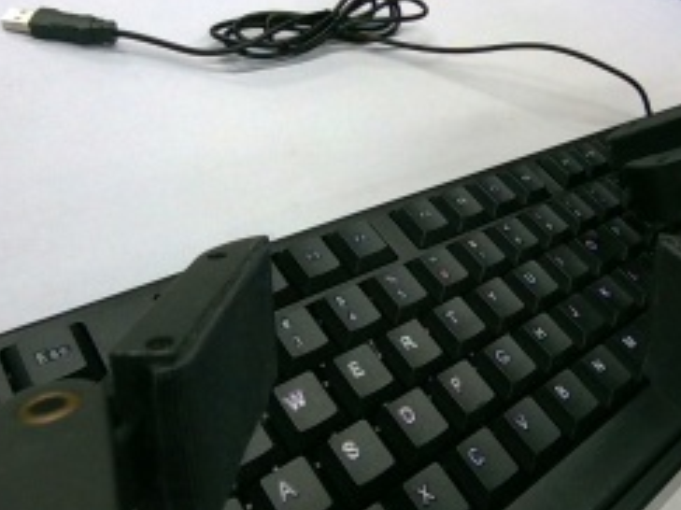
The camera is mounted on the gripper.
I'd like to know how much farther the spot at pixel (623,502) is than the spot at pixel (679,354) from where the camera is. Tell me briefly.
It's 7.4 cm deeper.
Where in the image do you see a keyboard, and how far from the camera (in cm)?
(452,360), 18.4 cm
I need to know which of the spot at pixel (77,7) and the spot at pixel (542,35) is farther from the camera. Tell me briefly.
That's the spot at pixel (542,35).
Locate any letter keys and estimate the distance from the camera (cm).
(458,304), 19.3 cm
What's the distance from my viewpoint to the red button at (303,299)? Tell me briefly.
I don't see the red button anywhere in the frame.
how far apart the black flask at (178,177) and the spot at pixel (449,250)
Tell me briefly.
I'd need a view that shows the black flask, and this one doesn't.
